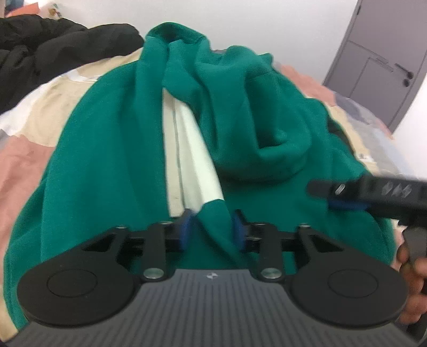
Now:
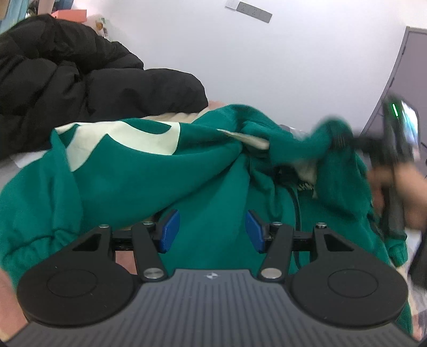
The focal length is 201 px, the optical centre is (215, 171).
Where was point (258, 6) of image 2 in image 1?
out of view
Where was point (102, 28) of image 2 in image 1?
[55, 12]
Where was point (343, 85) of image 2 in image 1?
[306, 17]
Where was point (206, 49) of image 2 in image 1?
[158, 4]
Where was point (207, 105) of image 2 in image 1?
[143, 45]
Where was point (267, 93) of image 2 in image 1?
[226, 33]
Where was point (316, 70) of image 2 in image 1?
[274, 6]
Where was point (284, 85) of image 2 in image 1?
[242, 23]
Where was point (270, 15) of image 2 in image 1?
out of view
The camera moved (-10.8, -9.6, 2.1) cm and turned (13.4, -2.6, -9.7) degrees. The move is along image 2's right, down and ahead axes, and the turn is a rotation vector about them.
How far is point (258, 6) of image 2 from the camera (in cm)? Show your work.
Same point in image 1: out of view, so can't triangulate
Estimated depth ≈ 107.4 cm
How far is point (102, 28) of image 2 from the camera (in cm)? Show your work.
Same point in image 1: (55, 12)
Lens distortion: too large to triangulate
Estimated depth ≈ 107.8 cm
